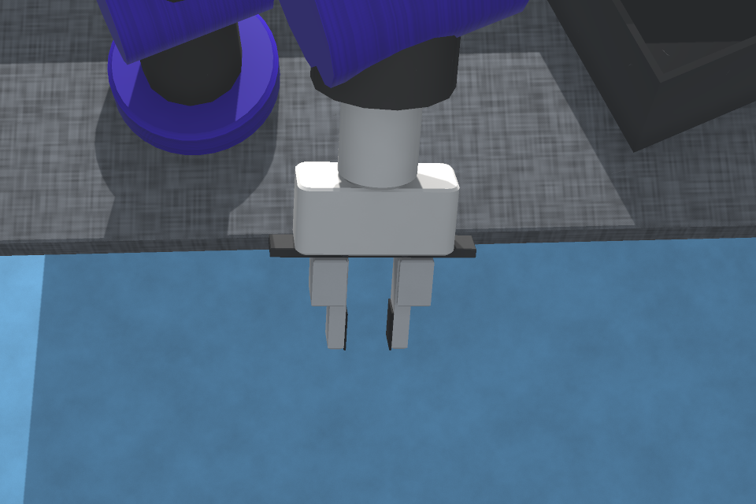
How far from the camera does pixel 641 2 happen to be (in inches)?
51.01

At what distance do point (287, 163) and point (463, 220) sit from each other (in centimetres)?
14.7

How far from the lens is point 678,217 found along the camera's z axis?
1.229 metres

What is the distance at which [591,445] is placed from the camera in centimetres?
184.6

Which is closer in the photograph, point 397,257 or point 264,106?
point 397,257

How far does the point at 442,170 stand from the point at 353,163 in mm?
60

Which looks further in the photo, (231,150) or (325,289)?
(231,150)

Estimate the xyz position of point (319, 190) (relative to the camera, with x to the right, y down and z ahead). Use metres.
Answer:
(-0.032, -0.033, 0.859)

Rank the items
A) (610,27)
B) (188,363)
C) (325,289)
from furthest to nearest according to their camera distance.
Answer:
(188,363) > (610,27) > (325,289)

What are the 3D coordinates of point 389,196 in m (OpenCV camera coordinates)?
(0.006, -0.031, 0.865)

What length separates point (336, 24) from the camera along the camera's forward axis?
2.529ft

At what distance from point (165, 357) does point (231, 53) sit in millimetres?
759

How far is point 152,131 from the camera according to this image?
1217mm

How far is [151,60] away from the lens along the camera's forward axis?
3.839ft

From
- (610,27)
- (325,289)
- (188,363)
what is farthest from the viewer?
(188,363)

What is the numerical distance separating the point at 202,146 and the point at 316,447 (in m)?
0.693

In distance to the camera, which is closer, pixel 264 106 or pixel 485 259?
pixel 264 106

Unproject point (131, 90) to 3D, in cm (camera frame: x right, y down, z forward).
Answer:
(-19.3, -12.6, 122.6)

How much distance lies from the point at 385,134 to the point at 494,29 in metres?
0.471

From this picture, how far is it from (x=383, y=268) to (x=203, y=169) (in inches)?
27.70

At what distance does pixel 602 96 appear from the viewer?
4.150 feet

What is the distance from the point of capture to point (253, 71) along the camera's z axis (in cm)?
123.3

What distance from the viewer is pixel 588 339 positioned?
6.211 feet
